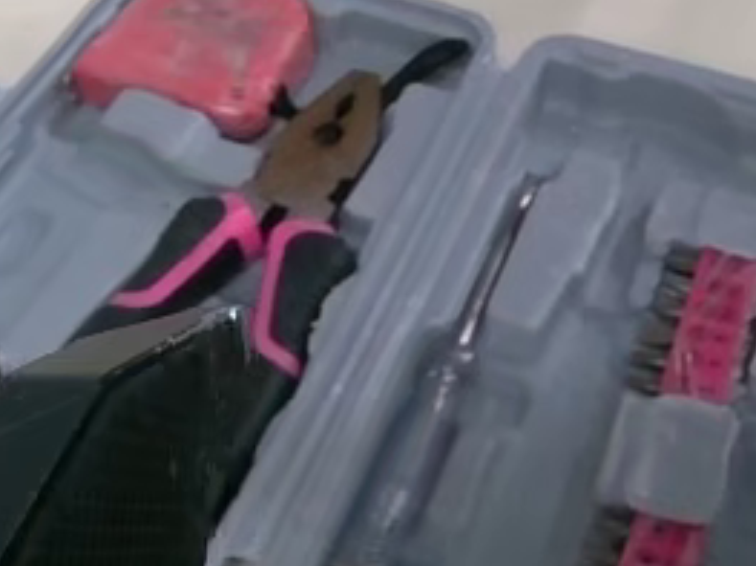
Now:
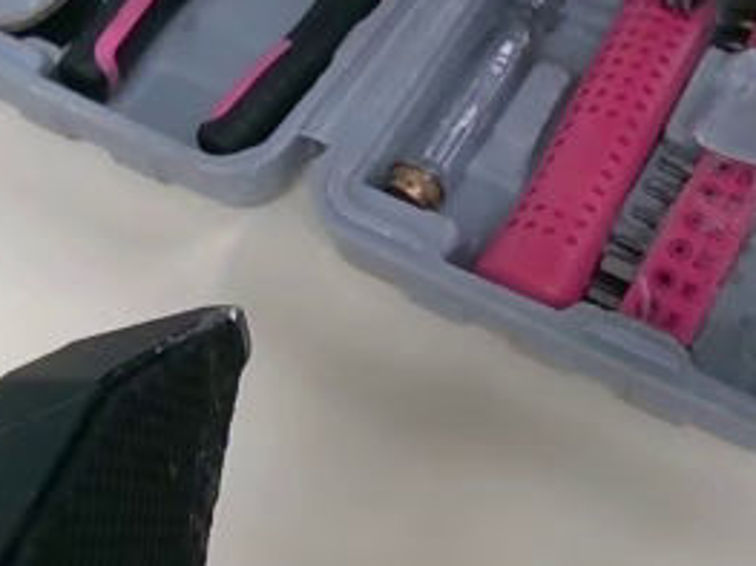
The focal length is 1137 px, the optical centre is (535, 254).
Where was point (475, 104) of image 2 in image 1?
[402, 490]
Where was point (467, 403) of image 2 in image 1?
out of view
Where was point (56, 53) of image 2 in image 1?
out of view
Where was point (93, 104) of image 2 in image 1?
hidden
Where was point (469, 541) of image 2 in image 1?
out of view
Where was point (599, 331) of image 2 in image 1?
out of view
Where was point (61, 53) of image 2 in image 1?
out of view
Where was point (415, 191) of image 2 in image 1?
out of view
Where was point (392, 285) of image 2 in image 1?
out of view
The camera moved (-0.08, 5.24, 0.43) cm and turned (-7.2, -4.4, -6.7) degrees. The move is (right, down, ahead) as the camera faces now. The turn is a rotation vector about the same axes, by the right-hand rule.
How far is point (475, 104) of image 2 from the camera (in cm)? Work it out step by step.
In image 1: (402, 490)
Lens distortion: small
With the camera's turn undone = (402, 490) rotated by (7.2, 4.4, 6.7) degrees = (474, 332)
Shift in y = 332 - 104 = 228 px
Pixels from centre = 332 - 254 = 78 px
Depth = (focal length * move down - pixels from centre * move ahead) / shift = (1137 * 5.24 - 78 * 0.43) / 228 = (5957.88 - 33.54) / 228 = 5924.34 / 228 = 26.0 cm
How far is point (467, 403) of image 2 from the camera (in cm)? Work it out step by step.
In image 1: out of view, so can't triangulate
Estimated depth ~ 23.4 cm
